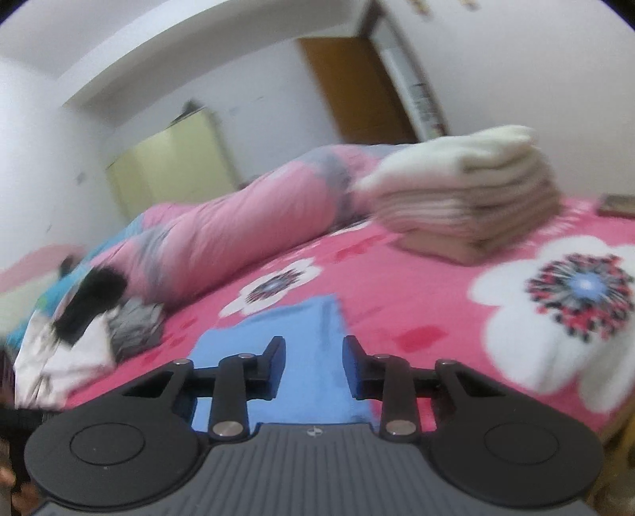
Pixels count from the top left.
[request] i need the depth for the rolled pink quilt at (237, 222)
No need to be exact.
[reply] 33in
[request] Estimate how far the surface at (385, 341) lies from the rolled pink quilt at (237, 222) in the physical scene. No need to be exact.
[reply] 26in
[request] i need the depth for the surface at (385, 341)
No need to be exact.
[reply] 11in
[request] The surface at (419, 119) or the surface at (515, 243), farther from camera?
[reply] the surface at (419, 119)
[request] What distance is the surface at (439, 188) from the camera at? No need to be exact.
[reply] 14in
[request] Distance, the surface at (439, 188) to the surface at (419, 119)? No need to be exact.
[reply] 106in
[request] What distance separates the surface at (69, 331) from the camera? No need to be exact.
[reply] 23in
[request] Hey, which is nearer the camera, the surface at (334, 101) or the surface at (270, 150)?
[reply] the surface at (334, 101)
